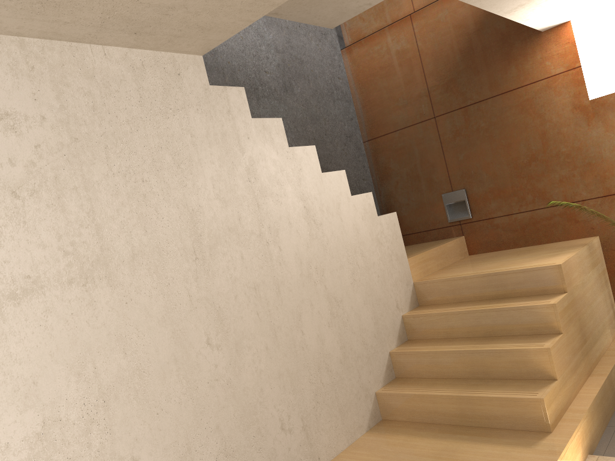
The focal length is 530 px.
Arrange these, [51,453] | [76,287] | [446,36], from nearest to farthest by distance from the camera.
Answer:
1. [51,453]
2. [76,287]
3. [446,36]

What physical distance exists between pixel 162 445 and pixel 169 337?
45 centimetres

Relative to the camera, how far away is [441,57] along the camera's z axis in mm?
4568

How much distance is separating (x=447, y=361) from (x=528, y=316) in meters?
0.56

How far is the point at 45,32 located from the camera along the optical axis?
2136 millimetres

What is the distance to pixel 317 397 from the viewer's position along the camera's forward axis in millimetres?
3006

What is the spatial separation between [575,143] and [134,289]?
3374 millimetres

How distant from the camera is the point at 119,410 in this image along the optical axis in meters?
2.16

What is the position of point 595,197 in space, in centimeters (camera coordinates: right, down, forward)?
(215, -24, 398)

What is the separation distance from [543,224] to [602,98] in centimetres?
102

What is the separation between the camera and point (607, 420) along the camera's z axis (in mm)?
3078

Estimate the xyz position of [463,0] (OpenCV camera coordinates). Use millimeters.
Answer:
(866, -1271, 2947)

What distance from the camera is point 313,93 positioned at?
4774mm

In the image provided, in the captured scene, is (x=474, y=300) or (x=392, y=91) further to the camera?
(x=392, y=91)

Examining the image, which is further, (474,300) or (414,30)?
(414,30)

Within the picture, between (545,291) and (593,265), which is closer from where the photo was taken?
(545,291)

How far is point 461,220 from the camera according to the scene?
4.69 m

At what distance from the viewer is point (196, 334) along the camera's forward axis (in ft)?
8.16

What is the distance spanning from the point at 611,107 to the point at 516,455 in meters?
2.61

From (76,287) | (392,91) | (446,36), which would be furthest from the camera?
(392,91)

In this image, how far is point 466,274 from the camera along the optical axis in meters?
3.72

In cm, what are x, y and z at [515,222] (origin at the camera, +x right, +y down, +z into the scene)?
(172, -6, 440)

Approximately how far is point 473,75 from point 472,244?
1425 millimetres
